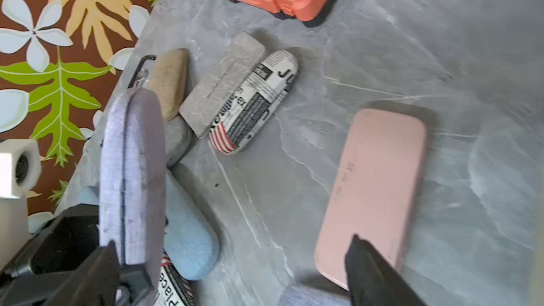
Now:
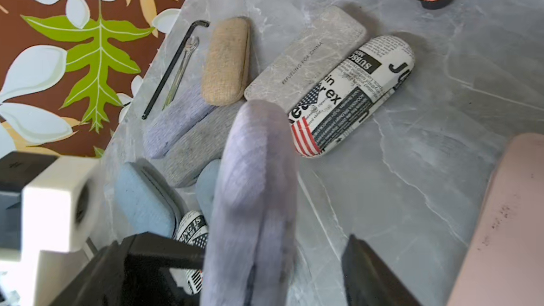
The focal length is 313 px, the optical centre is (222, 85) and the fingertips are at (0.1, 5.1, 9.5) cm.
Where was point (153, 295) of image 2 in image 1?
[85, 248]
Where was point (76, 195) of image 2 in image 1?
[16, 157]
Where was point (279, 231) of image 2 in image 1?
[137, 155]
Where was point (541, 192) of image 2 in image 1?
[370, 149]
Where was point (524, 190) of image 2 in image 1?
[360, 149]
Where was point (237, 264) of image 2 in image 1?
[113, 179]
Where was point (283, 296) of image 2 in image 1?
[147, 201]
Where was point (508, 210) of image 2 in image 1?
[352, 166]
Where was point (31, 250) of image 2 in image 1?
out of view
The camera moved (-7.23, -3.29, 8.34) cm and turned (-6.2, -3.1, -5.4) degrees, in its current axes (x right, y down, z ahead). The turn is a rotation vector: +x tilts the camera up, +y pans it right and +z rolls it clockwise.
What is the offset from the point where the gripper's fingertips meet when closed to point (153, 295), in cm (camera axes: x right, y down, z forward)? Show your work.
Match in image 1: (85, 248)
Lens distortion: small
With the camera's turn undone = (85, 248) rotated by (6.2, 3.1, 5.4) degrees = (98, 192)
Disparity in y = 192 - 295 = -103 px
Pixels from centre = 192 - 85 = 107 px
Depth = (focal length * move down - pixels from centre * move ahead) / disparity = (313 * (-3.29) - 107 * 8.34) / (-103) = (-1029.77 - 892.38) / (-103) = -1922.15 / (-103) = 18.7 cm
Right of the camera ~ -4.1 cm
Down from the camera ~ 11.8 cm
From the fingertips = (right, down, depth) - fingertips = (-4.1, 11.8, 18.7) - (0.1, 5.1, 9.5) = (-4.2, 6.7, 9.2) cm
Would the fingertips close on that exact spot? no
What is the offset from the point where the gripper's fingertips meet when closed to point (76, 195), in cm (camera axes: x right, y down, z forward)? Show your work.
Match in image 1: (16, 157)
Lens distortion: small
With the camera's turn undone = (16, 157) rotated by (6.2, 3.1, 5.4) degrees = (38, 103)
Disparity in y = 103 - 195 = -92 px
Pixels from centre = 103 - 85 = 18 px
Depth = (focal length * move down - pixels from centre * move ahead) / disparity = (313 * (-3.29) - 18 * 8.34) / (-92) = (-1029.77 - 150.12) / (-92) = -1179.89 / (-92) = 12.8 cm
Right of the camera ~ -6.0 cm
Down from the camera ~ 4.2 cm
From the fingertips = (right, down, depth) - fingertips = (-6.0, 4.2, 12.8) - (0.1, 5.1, 9.5) = (-6.1, -0.9, 3.3) cm
Would the fingertips close on that exact spot? no
